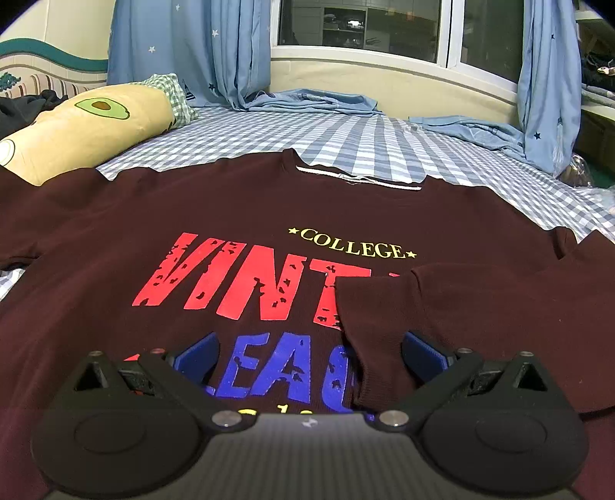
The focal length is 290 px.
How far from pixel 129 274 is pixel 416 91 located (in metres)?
1.268

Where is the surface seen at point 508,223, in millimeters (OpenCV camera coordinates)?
(225, -50, 266)

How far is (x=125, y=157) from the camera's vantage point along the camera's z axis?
0.483m

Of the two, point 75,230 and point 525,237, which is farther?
point 525,237

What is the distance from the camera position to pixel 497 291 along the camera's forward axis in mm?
182

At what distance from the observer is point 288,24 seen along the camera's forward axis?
987mm

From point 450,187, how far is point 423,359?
31.1cm

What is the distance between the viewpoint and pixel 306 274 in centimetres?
20.0

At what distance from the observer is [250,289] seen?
0.183m

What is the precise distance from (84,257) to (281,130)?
1.906ft

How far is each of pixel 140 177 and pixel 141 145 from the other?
35.6cm

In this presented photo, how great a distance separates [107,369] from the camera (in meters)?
0.071

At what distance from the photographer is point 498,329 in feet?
0.492

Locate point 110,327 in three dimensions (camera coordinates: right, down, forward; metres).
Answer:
(-0.121, 0.036, 0.138)

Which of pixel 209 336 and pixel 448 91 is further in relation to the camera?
pixel 448 91

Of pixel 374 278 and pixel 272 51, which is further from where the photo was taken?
pixel 272 51

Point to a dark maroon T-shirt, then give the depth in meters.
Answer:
(238, 204), 0.278 meters

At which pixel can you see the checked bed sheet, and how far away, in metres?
(369, 150), 0.526 metres

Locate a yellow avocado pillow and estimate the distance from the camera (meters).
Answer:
[85,131], 0.385 meters

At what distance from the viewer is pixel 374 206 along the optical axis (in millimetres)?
297
